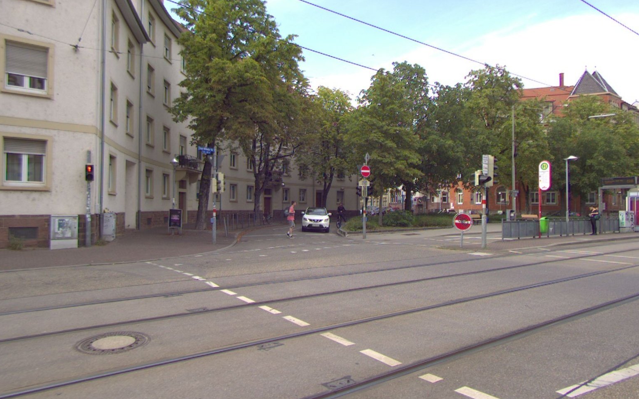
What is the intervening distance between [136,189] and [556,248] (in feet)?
64.9

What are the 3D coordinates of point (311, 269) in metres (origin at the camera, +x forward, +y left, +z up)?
(9.50, 0.21, -1.56)

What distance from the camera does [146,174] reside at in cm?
2443

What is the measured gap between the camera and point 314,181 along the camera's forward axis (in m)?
51.3

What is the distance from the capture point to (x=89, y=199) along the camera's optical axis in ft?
45.7

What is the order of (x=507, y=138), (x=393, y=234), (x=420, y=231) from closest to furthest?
(x=393, y=234) → (x=420, y=231) → (x=507, y=138)

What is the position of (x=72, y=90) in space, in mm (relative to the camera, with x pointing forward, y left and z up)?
(13589, 8558, 3616)

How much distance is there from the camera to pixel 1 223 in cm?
1232

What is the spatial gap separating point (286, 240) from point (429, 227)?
13128 millimetres

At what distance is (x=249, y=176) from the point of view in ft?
137

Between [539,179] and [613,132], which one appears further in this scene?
[613,132]

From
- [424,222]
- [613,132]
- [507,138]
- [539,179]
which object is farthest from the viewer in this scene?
[613,132]

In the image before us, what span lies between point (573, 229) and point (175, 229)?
71.5ft

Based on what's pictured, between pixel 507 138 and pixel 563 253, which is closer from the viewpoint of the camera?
pixel 563 253

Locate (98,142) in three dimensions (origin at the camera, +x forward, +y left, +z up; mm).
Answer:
(15039, 8468, 2092)

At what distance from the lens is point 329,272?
30.5 feet

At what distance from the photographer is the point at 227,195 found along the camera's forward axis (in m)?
38.2

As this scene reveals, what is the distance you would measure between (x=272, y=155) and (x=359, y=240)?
65.7 feet

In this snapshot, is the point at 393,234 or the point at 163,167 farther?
the point at 163,167

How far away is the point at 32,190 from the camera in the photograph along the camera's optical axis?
1287 centimetres

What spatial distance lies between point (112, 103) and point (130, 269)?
11305 millimetres

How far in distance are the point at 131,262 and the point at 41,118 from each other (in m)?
6.14

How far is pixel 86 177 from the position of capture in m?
13.6
